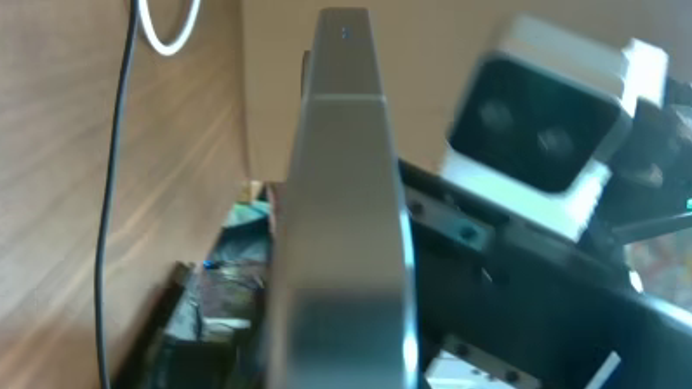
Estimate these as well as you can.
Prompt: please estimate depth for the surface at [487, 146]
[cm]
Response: It's 17.6 cm away.

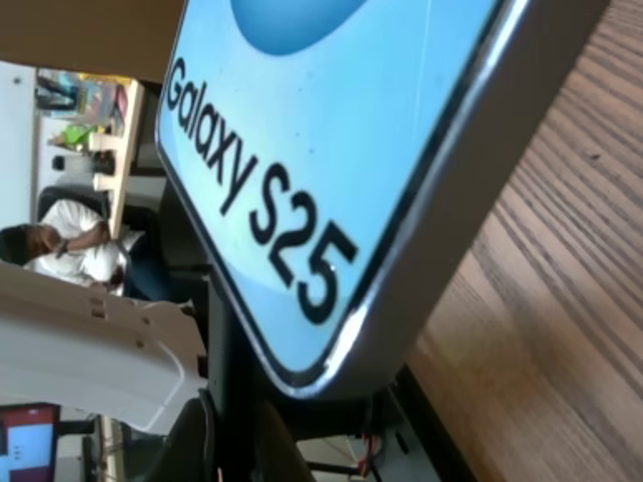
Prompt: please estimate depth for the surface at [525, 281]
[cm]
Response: It's 31.5 cm away.

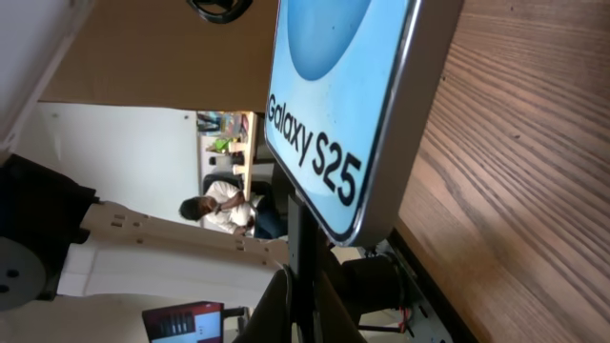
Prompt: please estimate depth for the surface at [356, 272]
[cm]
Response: It's 35.1 cm away.

